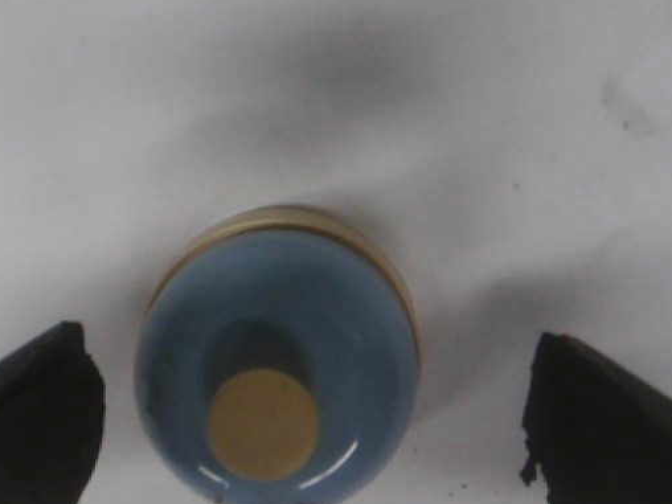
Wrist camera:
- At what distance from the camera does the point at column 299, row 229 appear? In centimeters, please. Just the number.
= 13.5
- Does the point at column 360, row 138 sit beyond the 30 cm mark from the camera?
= no
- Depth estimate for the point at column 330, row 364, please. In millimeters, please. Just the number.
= 115
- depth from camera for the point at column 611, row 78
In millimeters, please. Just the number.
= 144
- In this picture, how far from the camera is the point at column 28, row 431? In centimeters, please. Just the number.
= 8.3
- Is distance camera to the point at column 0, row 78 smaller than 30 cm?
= yes
